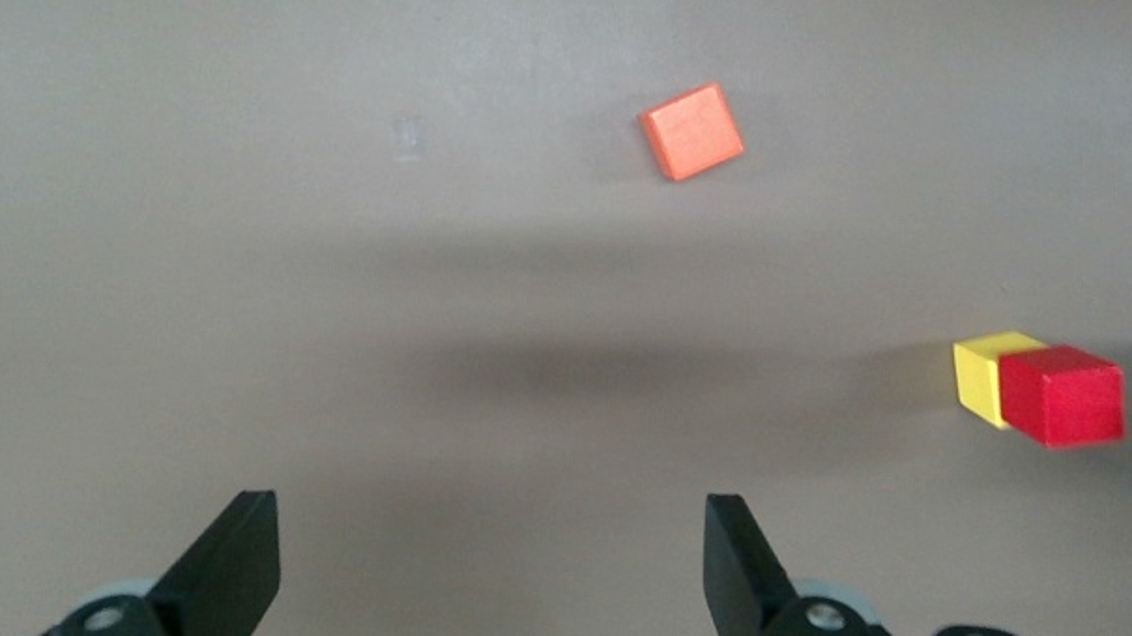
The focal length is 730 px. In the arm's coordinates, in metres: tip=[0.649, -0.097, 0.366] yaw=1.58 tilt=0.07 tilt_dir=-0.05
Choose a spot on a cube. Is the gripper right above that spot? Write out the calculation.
Cube: pixel (693, 133)
Spot straight below the gripper: (527, 238)
Gap right in the picture: about 0.111 m
Gap up in the picture: about 0.076 m
Picture right, in the arm's axes = (cos(yaw), sin(yaw)) = (cos(1.58), sin(1.58)) = (-0.009, 1.000)
Picture up, in the arm's axes = (-sin(yaw), cos(yaw)) = (-1.000, -0.009)
Move = gap right * picture right + gap up * picture up = 0.111 * (-0.009, 1.000) + 0.076 * (-1.000, -0.009) = (-0.077, 0.110) m
Goal = tip + move = (0.649, -0.097) + (-0.077, 0.110) = (0.572, 0.013) m
Distance to move = sqrt((-0.077)^2 + 0.110^2) = 0.134 m
Lined up (within 0.02 m)? 0.134 >= 0.02, so no
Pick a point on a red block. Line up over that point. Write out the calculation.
Red block: pixel (1059, 391)
Spot straight below the gripper: (527, 238)
Gap right in the picture: about 0.336 m
Gap up in the picture: about -0.088 m
Picture right, in the arm's axes = (cos(yaw), sin(yaw)) = (cos(1.58), sin(1.58)) = (-0.009, 1.000)
Picture up, in the arm's axes = (-sin(yaw), cos(yaw)) = (-1.000, -0.009)
Move = gap right * picture right + gap up * picture up = 0.336 * (-0.009, 1.000) + (-0.088) * (-1.000, -0.009) = (0.085, 0.337) m
Goal = tip + move = (0.649, -0.097) + (0.085, 0.337) = (0.734, 0.240) m
Distance to move = sqrt(0.085^2 + 0.337^2) = 0.348 m
Already lined up (within 0.02 m)? 0.348 >= 0.02, so no
